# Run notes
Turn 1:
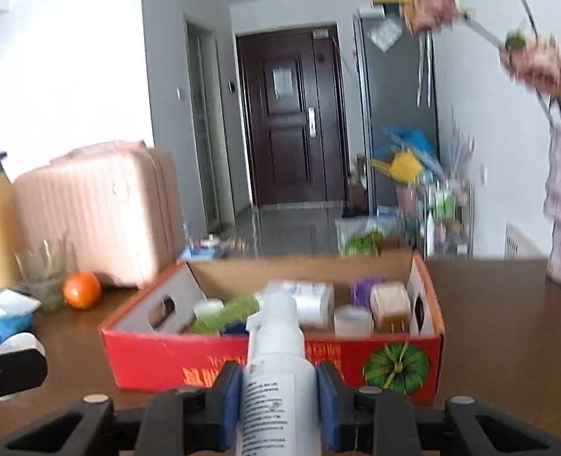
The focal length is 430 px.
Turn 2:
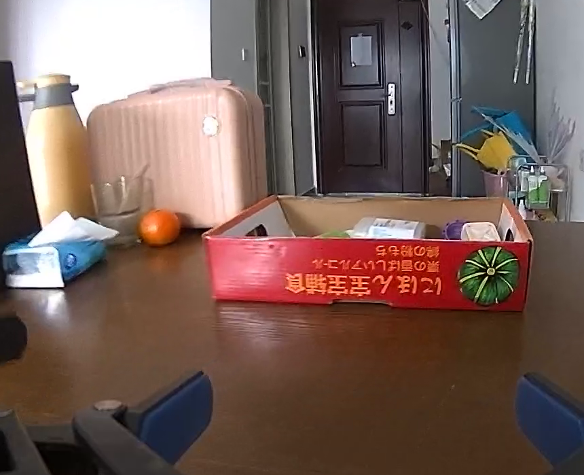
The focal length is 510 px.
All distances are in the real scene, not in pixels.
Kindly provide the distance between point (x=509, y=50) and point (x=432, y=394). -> 3.12 m
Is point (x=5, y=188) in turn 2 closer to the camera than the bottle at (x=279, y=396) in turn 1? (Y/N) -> N
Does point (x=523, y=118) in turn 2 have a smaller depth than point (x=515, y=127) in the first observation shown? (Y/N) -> N
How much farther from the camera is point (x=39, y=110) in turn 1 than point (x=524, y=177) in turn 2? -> 0.94 m
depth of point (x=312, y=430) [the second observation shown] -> 0.31 m
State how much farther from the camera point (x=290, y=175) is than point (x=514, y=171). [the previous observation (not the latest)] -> 3.61 m
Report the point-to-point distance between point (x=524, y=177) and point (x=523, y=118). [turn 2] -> 1.18 m
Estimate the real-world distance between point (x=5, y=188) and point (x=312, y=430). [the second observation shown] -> 0.59 m
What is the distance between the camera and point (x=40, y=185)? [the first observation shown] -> 0.67 m
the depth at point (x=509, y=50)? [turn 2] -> 2.87 m
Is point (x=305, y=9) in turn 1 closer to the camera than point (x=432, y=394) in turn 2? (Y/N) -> N
